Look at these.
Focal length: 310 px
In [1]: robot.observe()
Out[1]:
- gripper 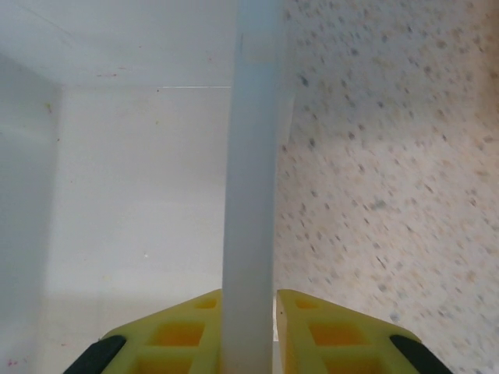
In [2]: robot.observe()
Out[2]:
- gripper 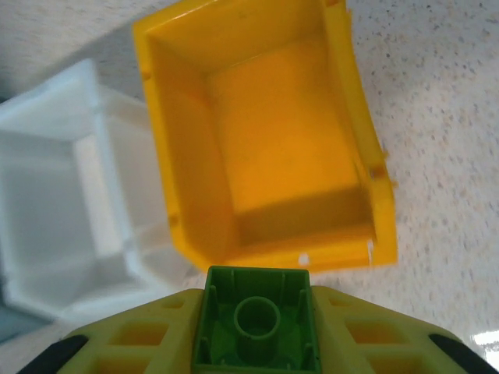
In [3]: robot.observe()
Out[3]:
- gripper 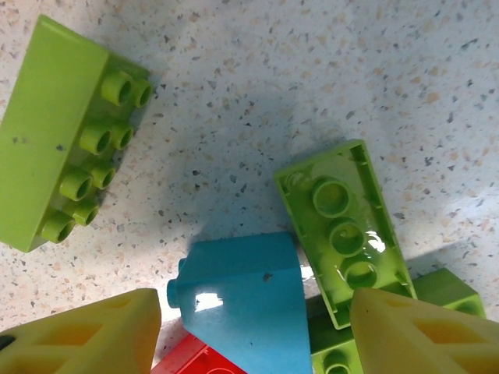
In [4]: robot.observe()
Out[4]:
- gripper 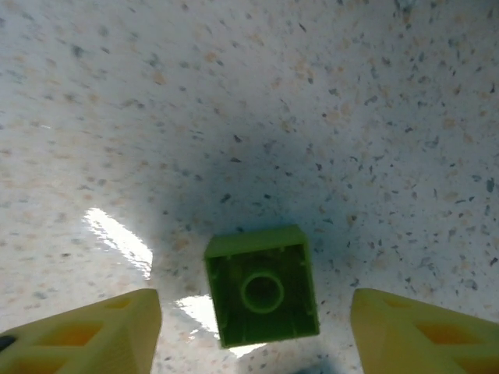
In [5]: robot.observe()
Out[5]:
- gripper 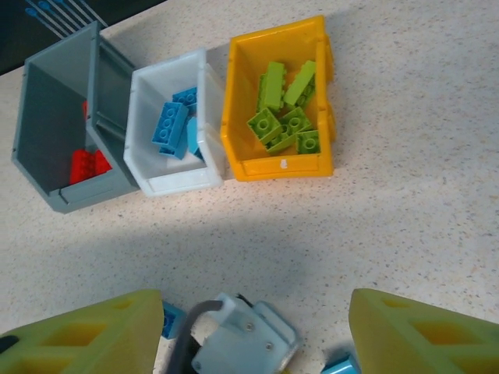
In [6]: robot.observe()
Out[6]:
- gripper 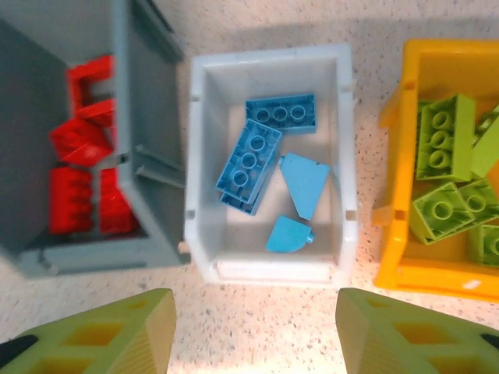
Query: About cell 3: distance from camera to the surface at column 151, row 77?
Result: The depth is 10.8 cm.
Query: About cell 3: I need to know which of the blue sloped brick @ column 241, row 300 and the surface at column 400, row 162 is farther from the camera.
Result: The surface at column 400, row 162, it's more distant.
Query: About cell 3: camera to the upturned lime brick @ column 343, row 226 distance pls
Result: It's 10.8 cm away.
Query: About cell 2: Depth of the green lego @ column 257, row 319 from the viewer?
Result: 9.5 cm.
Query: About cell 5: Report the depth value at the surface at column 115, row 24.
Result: About 63.6 cm from the camera.
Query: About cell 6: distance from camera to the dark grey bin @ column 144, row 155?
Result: It's about 21.4 cm away.
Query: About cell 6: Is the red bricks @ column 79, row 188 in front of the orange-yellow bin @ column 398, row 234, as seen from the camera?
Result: No.
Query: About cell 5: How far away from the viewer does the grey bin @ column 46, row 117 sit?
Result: Approximately 49.3 cm.
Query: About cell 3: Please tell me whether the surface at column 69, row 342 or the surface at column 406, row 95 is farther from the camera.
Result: The surface at column 406, row 95, by depth.
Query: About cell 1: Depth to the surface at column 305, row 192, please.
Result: 16.1 cm.
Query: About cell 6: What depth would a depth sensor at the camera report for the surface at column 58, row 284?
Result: It's roughly 32.0 cm from the lens.
